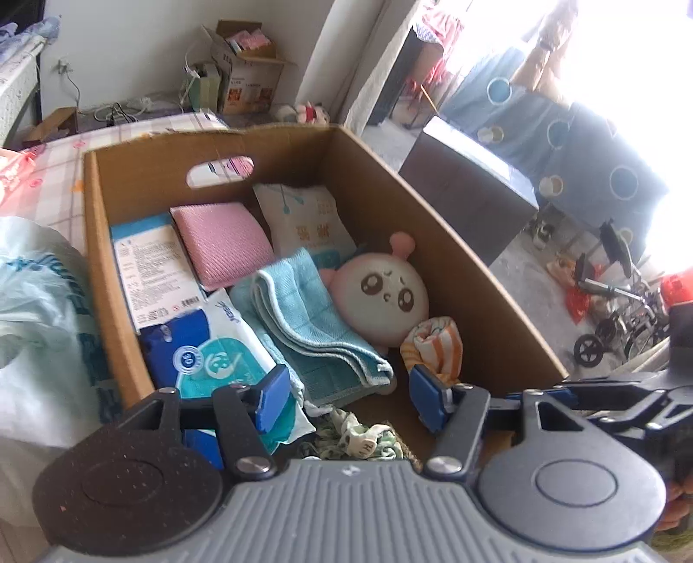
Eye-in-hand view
Prompt: Not the pixel distance, the real one: how far is the spot at (525, 45) from the spot at (617, 280)? Reply in plain English.
Response: The vector from the spot at (525, 45) to the spot at (617, 280) has a length of 4.8 feet.

Prompt: What's the distance from my viewpoint to the spot at (616, 357)? Reply in plain English.
Response: Seen from the camera, the spot at (616, 357) lies at a depth of 4.7 feet.

Prompt: Estimate how far from the lens the spot at (525, 45) is. Reply in plain English.
Response: The camera sees the spot at (525, 45) at a depth of 4.0 feet.

Prompt: For this image, determine the depth of the spot at (617, 280). Reply in plain English.
Response: The spot at (617, 280) appears at a camera distance of 4.6 feet.

Prompt: From the camera, how far is the spot at (510, 153)? Reply in plain English.
Response: The photo places the spot at (510, 153) at a depth of 6.2 feet.

